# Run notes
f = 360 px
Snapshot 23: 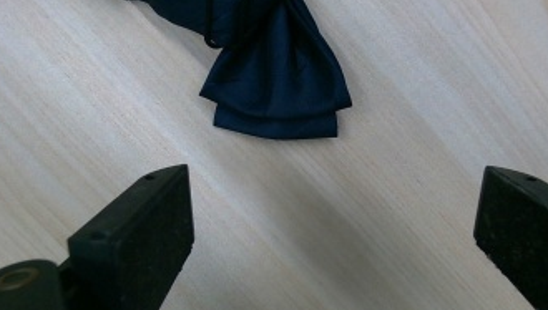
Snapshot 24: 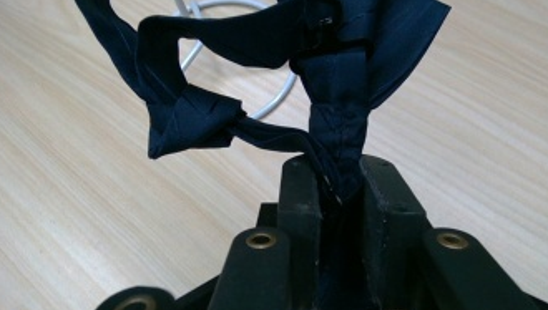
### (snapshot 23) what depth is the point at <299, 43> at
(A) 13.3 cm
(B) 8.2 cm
A

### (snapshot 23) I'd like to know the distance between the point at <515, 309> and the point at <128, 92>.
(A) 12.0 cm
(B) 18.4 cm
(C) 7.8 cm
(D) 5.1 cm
B

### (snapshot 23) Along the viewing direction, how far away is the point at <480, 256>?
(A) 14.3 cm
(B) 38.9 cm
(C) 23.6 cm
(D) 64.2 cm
A

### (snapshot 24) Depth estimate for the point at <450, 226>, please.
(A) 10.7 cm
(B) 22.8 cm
B

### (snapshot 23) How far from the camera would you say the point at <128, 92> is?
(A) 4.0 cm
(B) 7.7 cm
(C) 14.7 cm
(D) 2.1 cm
C

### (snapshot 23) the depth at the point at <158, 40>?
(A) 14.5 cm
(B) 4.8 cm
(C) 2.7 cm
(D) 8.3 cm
A

